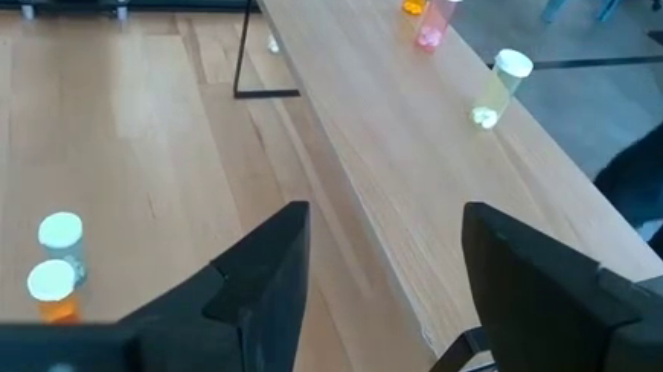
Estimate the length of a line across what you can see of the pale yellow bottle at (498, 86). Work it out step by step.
True size ≈ 6.5 cm
Endpoints: (474, 123), (520, 54)
Size in the image = √((520 - 474)² + (123 - 54)²) = 83 px
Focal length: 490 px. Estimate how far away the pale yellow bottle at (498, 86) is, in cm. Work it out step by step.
Distance = focal length × true size / size in the image = 490 × 6.5 / 83 = 38.4 cm
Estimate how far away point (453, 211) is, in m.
0.319
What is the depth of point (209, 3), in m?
0.707
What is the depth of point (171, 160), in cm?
48.9
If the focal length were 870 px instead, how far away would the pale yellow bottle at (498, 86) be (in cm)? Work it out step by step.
Distance = focal length × true size / size in the image = 870 × 6.5 / 83 = 68.1 cm
